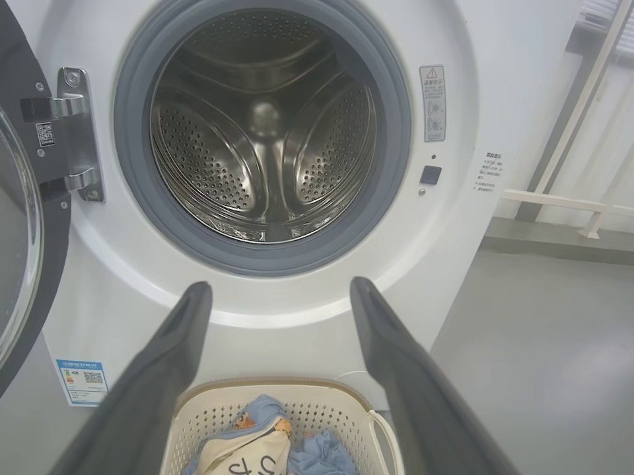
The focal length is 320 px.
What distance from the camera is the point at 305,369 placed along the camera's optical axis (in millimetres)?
513

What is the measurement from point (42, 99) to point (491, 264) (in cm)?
142.9

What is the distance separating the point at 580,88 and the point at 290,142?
130.3 centimetres

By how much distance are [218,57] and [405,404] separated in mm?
706

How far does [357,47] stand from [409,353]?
13.53 inches

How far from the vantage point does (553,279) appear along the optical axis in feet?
4.24

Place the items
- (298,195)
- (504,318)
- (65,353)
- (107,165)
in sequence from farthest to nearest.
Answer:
(504,318), (298,195), (65,353), (107,165)

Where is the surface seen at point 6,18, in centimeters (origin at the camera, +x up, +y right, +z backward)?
(16.7, -23.2, -22.0)

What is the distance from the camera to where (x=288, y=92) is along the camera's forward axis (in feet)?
2.19

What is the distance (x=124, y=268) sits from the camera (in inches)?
15.70

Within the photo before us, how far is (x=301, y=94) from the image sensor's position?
674 mm

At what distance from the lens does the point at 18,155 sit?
0.19 meters

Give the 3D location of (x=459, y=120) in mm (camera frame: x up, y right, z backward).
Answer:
(134, 162, -390)

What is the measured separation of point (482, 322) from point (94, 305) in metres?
0.97

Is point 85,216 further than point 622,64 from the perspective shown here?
No

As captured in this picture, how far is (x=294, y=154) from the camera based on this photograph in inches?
28.42

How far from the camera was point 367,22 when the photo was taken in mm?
334

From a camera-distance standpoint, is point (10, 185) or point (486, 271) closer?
point (10, 185)

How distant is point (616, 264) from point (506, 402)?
4.131 ft

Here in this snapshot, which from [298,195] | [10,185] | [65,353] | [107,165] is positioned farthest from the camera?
[298,195]

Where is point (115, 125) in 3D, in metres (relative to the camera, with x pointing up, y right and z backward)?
(0.121, -0.215, -0.333)

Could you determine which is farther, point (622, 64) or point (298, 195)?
point (622, 64)

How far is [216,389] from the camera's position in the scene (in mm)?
454
